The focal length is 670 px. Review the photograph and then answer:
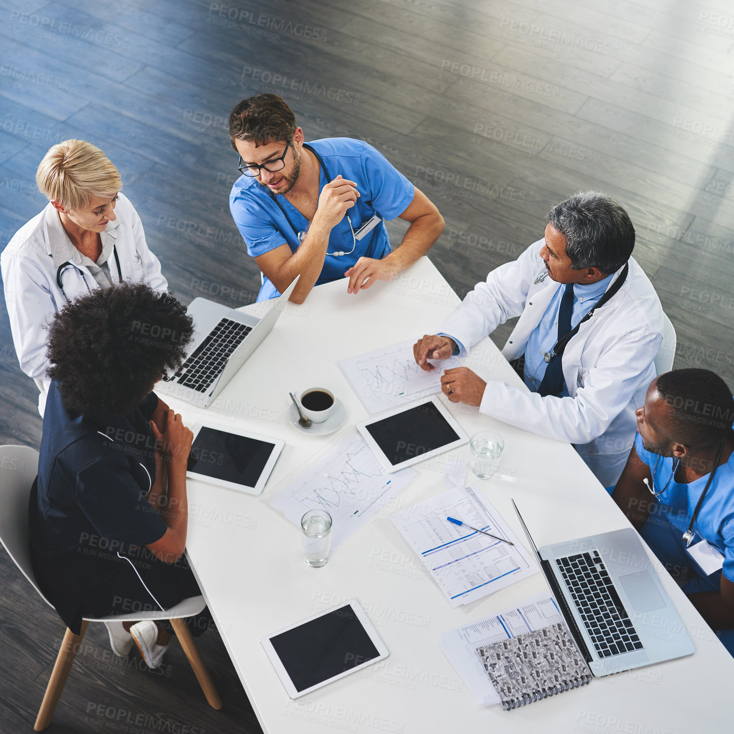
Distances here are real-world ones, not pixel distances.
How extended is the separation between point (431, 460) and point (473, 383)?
0.29 meters

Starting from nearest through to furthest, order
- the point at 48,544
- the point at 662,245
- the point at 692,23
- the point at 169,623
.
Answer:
the point at 48,544 < the point at 169,623 < the point at 662,245 < the point at 692,23

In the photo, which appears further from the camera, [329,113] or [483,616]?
[329,113]

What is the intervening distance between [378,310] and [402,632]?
114cm

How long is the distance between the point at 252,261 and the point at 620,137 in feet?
8.89

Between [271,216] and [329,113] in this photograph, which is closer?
[271,216]

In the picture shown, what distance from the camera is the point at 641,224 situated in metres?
4.10

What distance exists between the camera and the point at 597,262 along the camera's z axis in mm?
2061

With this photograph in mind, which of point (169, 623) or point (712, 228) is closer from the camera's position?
point (169, 623)

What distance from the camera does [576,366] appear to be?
7.54 feet

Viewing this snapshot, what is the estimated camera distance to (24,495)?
186 centimetres

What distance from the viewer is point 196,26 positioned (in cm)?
527

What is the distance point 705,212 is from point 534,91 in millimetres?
1542

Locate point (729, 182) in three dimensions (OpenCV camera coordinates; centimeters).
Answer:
(237, -120, 442)

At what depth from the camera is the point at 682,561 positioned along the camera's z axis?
7.06 feet

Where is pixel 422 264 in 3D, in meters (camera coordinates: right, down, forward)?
(0.21, -0.39, 2.58)

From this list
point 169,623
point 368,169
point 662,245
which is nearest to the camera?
point 169,623

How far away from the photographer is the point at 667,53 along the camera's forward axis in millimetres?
5273

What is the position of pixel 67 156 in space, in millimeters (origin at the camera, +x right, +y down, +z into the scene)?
(-957, -673, 2158)

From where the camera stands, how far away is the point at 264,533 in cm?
178

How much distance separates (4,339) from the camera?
338 cm

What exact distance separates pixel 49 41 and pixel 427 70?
285 centimetres

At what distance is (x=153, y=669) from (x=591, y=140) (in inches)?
162
